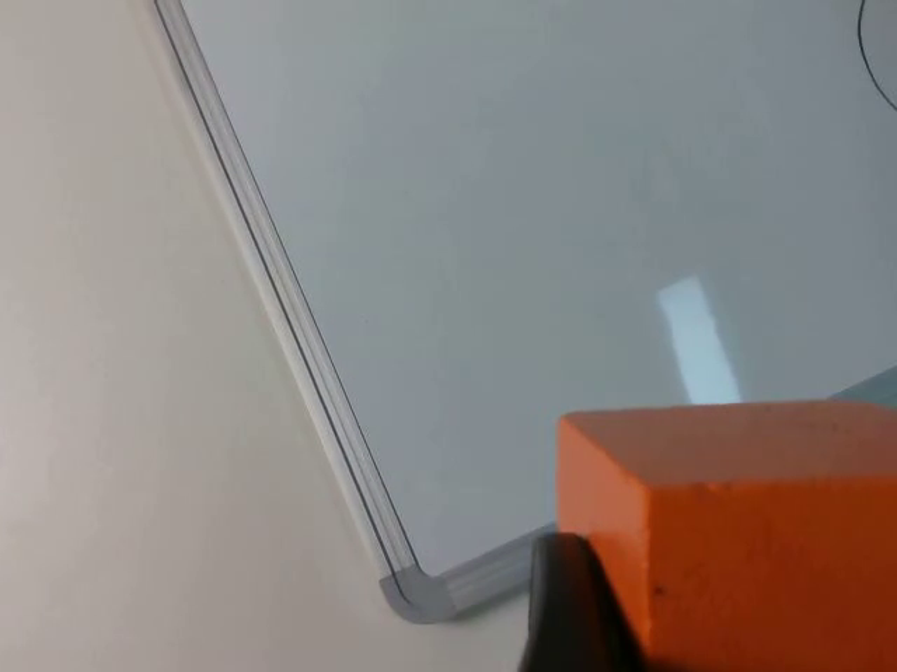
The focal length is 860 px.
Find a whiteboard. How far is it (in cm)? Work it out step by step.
Location: (547, 209)
Endpoints: (296, 298), (864, 66)
Apparent size = sqrt((864 - 296)**2 + (298 - 66)**2) = 614 px
Physical size ~ 28.3 cm
Depth = focal length * physical size / apparent size = 860 * 28.3 / 614 = 39.6 cm
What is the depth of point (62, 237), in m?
0.379
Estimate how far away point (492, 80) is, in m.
0.396
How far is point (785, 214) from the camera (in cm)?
38.7
